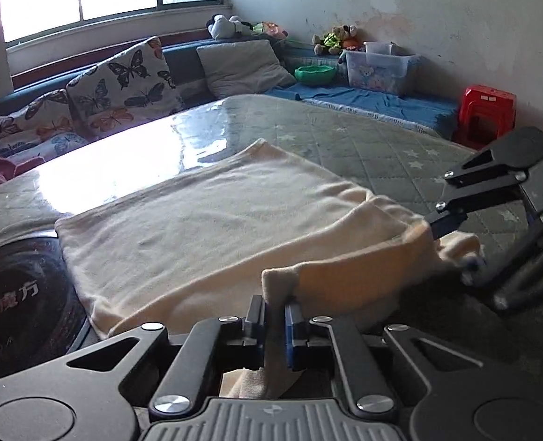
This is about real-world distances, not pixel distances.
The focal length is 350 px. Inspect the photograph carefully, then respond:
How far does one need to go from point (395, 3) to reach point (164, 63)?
4.958 feet

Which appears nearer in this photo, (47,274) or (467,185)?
(467,185)

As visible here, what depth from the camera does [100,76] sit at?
157.4 centimetres

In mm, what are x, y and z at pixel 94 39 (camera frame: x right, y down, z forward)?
(-1338, -1371, 2117)

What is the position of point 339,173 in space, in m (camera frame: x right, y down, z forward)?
(0.079, -0.054, 0.393)

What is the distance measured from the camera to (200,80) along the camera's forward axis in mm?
2084

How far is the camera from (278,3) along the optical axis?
2468mm

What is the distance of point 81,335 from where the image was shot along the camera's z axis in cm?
21.3

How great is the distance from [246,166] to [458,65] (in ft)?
6.48

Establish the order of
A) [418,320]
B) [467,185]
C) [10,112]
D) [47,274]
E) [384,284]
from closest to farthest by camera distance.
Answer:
[384,284] < [418,320] < [467,185] < [47,274] < [10,112]

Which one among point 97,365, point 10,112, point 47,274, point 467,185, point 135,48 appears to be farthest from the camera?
point 135,48

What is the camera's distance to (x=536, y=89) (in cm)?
143.9

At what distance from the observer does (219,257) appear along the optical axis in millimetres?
269

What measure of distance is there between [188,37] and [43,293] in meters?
2.64

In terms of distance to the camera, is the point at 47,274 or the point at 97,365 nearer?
the point at 97,365

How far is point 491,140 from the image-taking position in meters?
1.57

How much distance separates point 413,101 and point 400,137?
59.48 inches

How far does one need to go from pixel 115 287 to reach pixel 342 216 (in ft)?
0.65

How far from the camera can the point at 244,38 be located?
2.27m

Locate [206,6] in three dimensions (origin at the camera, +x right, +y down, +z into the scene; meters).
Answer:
(-0.595, -1.948, 2.688)

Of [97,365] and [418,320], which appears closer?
[97,365]

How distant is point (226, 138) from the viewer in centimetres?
51.0

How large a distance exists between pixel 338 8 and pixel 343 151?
2247 mm
